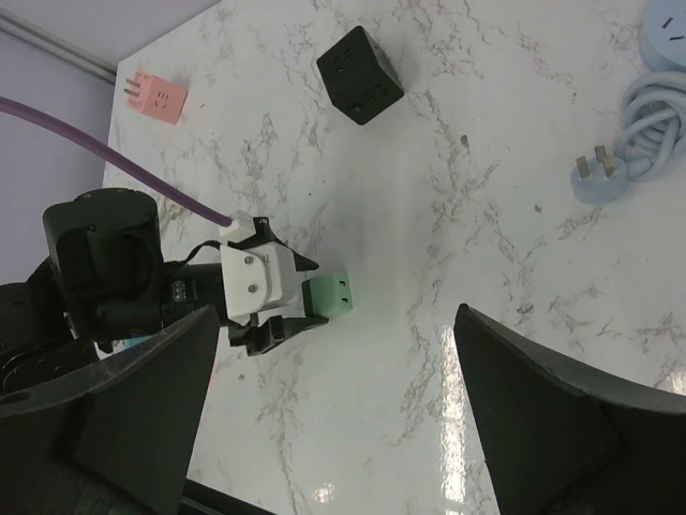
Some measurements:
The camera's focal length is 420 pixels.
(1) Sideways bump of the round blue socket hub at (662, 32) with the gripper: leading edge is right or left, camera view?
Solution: right
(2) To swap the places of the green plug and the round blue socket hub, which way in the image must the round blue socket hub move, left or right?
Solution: left
